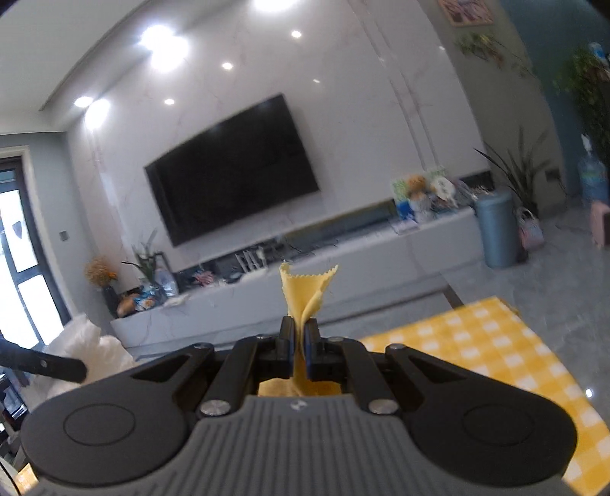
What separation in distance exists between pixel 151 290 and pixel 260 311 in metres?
0.966

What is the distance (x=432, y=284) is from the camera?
57.04 inches

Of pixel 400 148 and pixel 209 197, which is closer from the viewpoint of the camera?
pixel 400 148

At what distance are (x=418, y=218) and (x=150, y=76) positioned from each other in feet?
7.424

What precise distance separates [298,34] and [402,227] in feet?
4.769

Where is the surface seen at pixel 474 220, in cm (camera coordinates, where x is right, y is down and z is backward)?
(98.6, -20.6, -141.1)

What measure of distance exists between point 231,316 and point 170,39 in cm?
222.0

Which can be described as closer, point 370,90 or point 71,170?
point 370,90

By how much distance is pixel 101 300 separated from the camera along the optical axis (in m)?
2.277

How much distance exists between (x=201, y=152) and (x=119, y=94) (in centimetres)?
114.9

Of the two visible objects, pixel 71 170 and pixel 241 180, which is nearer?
pixel 241 180

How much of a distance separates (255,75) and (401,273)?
157.4 centimetres

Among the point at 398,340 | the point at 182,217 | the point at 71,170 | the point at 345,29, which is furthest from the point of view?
the point at 71,170

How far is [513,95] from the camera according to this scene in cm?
131.9

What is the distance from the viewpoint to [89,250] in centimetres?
225.2

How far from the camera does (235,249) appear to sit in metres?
1.988

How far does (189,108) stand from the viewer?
5.708 ft

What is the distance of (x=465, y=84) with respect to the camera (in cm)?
139.7

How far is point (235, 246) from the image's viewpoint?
1.983 metres

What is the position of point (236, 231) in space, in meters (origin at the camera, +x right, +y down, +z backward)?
(-0.459, -0.176, -1.948)

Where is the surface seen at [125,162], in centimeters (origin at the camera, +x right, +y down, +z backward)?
(-147.3, -78.2, -195.1)

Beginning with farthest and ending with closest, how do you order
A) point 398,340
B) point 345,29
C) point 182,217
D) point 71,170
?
point 71,170 > point 182,217 > point 345,29 > point 398,340

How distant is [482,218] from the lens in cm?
128.8
